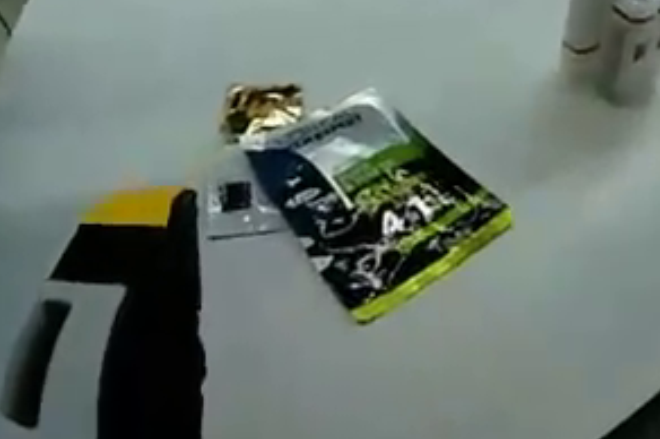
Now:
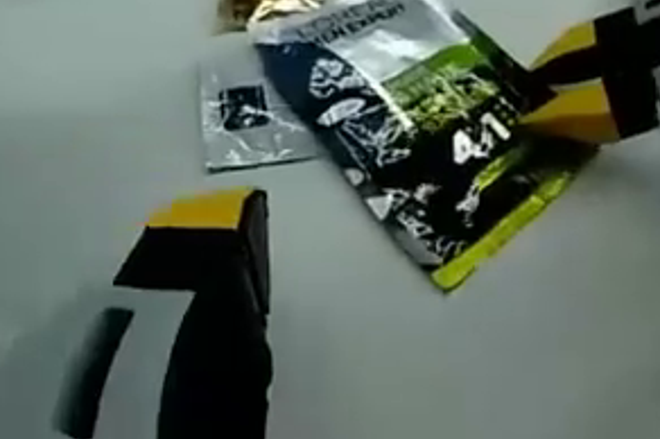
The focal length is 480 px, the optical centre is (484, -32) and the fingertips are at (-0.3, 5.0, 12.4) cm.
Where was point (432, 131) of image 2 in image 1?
[368, 211]
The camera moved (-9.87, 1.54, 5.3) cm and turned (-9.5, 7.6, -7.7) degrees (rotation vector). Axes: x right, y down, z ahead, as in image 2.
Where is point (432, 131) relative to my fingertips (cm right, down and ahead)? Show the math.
In image 1: (368, 211)
Lens distortion: too large to triangulate
Estimated depth ≈ 21.6 cm
Right of the camera ≈ -2.4 cm
Down from the camera ≈ 7.7 cm
From the fingertips = (right, down, depth) - fingertips = (-2.4, 7.7, 21.6) - (-0.3, 5.0, 12.4) = (-2.1, 2.7, 9.2) cm
Would the fingertips close on that exact spot? no
